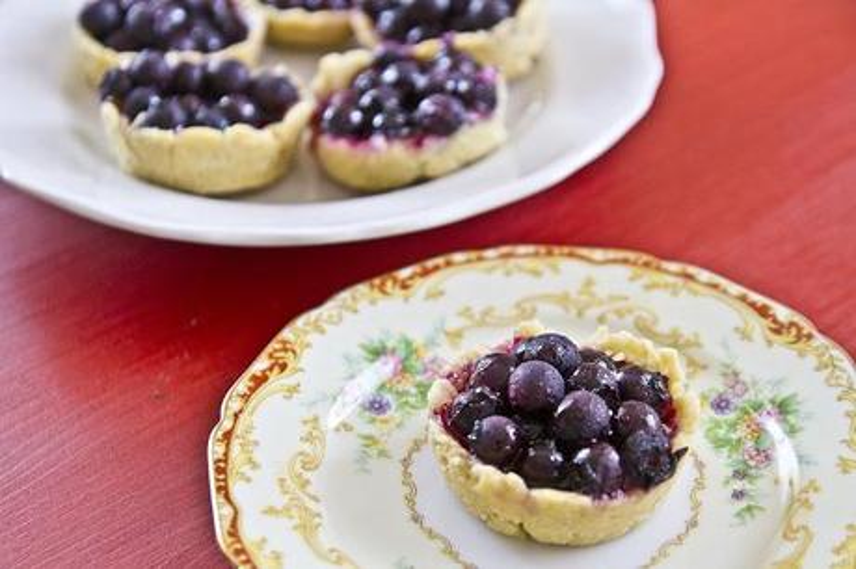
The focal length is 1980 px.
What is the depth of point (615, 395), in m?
0.515
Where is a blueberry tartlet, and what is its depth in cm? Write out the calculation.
Location: (562, 434)
Endpoints: (432, 447), (696, 419)
Apparent size = sqrt((696 - 432)**2 + (447 - 419)**2) = 265 px
Physical size ~ 6.8 cm
Depth = focal length * physical size / apparent size = 1980 * 6.8 / 265 = 50.8 cm
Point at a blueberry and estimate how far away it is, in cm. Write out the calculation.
Location: (549, 352)
Endpoints: (518, 344), (579, 359)
Apparent size = sqrt((579 - 518)**2 + (359 - 344)**2) = 63 px
Physical size ~ 1.7 cm
Depth = focal length * physical size / apparent size = 1980 * 1.7 / 63 = 53.4 cm
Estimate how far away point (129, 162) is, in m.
0.657
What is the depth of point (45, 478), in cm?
54.3
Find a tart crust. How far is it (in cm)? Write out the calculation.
Location: (551, 502)
Endpoints: (468, 506), (696, 404)
Apparent size = sqrt((696 - 468)**2 + (506 - 404)**2) = 250 px
Physical size ~ 6.3 cm
Depth = focal length * physical size / apparent size = 1980 * 6.3 / 250 = 49.9 cm
